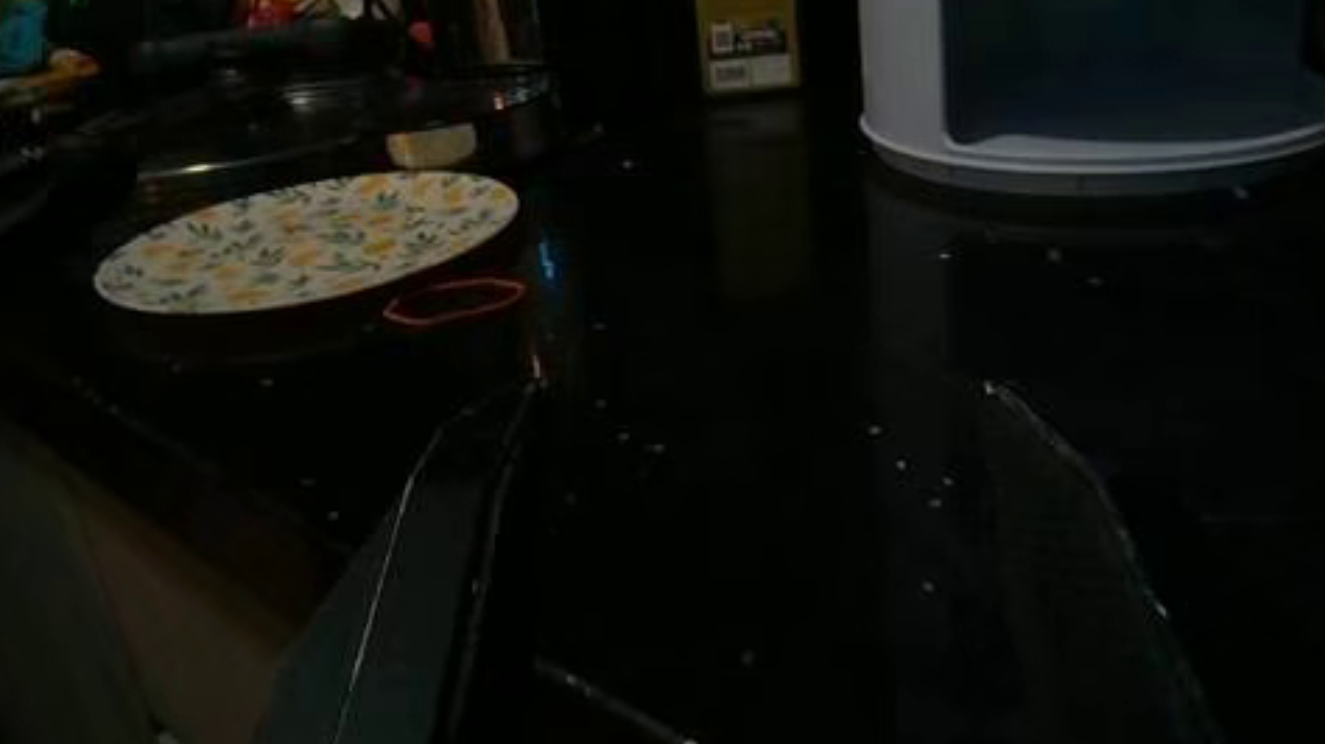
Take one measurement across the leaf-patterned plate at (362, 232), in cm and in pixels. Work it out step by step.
True size ≈ 18.5 cm
Edges: (93, 282), (514, 205)
Apparent size = √((514 − 93)² + (282 − 205)²) = 428 px
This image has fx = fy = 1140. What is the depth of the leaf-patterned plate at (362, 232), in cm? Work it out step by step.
Distance = focal length × true size ÷ apparent size = 1140 × 18.5 ÷ 428 = 49.3 cm
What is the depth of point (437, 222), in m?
0.542
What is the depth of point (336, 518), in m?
0.307
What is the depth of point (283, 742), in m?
0.069
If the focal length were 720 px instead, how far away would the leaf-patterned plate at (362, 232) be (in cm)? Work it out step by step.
Distance = focal length × true size ÷ apparent size = 720 × 18.5 ÷ 428 = 31.1 cm
